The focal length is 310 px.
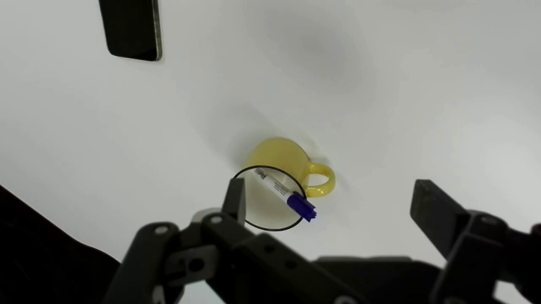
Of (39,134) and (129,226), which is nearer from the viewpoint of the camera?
(39,134)

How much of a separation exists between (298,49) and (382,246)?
1.061 feet

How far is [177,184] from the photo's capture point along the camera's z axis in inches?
19.98

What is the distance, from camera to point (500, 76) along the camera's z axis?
333 mm

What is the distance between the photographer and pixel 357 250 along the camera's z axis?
49.5 cm

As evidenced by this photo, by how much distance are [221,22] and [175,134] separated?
177 mm

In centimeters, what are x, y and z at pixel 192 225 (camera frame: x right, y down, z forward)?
(-3.1, 2.8, 12.0)

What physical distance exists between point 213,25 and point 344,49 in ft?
0.521

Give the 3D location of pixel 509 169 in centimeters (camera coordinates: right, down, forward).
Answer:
(29.2, 1.9, 38.1)

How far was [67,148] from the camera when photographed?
0.522m

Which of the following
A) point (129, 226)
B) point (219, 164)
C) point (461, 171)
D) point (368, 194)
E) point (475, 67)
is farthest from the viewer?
point (129, 226)

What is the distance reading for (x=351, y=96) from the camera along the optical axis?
0.379 metres

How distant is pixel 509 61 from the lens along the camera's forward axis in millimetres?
325

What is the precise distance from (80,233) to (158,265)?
2.162 ft

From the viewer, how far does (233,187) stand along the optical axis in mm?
146

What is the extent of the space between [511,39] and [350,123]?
182 millimetres

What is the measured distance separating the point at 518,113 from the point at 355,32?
204 millimetres

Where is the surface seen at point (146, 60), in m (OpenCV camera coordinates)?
(-0.168, -0.124, 0.414)

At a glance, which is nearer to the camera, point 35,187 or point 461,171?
point 461,171

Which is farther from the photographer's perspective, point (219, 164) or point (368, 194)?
point (219, 164)

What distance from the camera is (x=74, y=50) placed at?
430 millimetres

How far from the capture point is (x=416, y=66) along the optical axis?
1.136ft

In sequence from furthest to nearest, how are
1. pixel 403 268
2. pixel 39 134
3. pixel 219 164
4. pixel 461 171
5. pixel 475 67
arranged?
pixel 39 134
pixel 219 164
pixel 461 171
pixel 475 67
pixel 403 268
